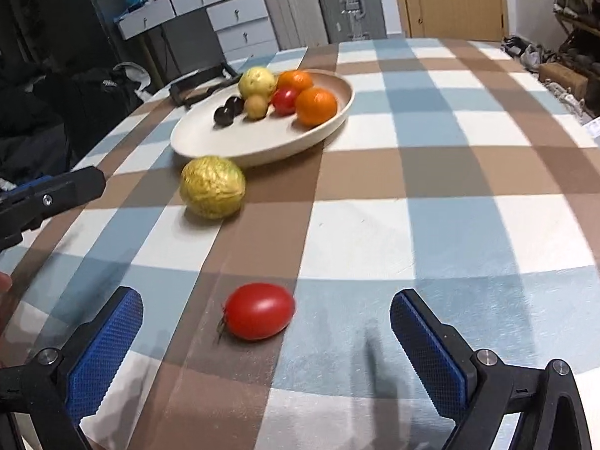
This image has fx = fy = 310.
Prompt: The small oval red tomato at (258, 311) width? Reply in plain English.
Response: Best guess: 0.037 m.

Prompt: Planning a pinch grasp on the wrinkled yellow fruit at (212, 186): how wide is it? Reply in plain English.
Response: roughly 0.049 m

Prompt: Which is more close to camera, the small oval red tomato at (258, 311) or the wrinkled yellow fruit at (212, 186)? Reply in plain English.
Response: The small oval red tomato is the nearer one.

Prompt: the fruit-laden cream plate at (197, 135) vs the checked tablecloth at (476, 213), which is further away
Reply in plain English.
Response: The fruit-laden cream plate, it's more distant.

